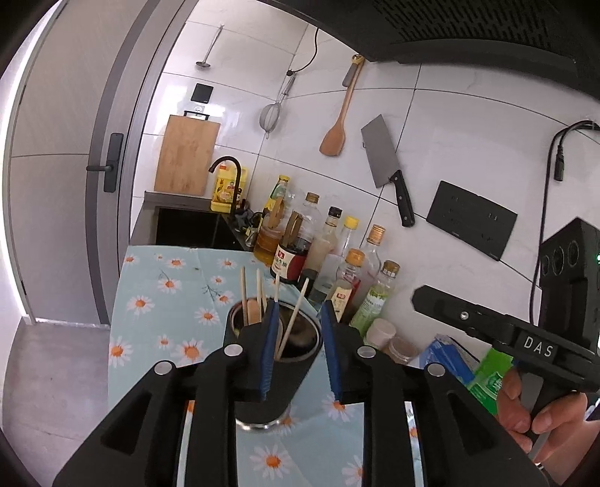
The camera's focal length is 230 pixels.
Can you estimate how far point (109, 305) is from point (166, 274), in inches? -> My estimate is 40.0 inches.
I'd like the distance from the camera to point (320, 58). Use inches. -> Point (320, 58) sits about 28.6 inches away.
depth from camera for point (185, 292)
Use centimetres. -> Roughly 47.3 centimetres.
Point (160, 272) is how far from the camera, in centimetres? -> The camera is 49.8 centimetres from point (160, 272).
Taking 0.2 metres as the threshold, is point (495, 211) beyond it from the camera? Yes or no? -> yes
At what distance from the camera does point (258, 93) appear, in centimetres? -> 94.0 centimetres from the camera.
